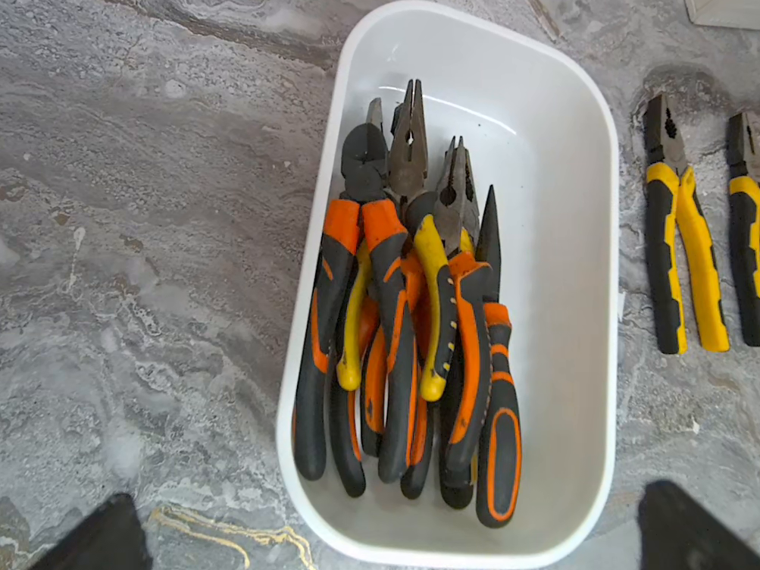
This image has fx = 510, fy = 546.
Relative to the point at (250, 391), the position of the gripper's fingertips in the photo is lower.
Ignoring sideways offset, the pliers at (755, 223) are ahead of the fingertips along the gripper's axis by 0.27 m.
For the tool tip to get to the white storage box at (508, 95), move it 0.07 m to the right, 0.01 m up and 0.25 m forward.
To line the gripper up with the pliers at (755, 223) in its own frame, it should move 0.27 m to the right and 0.09 m down.
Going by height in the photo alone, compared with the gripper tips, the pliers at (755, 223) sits higher.
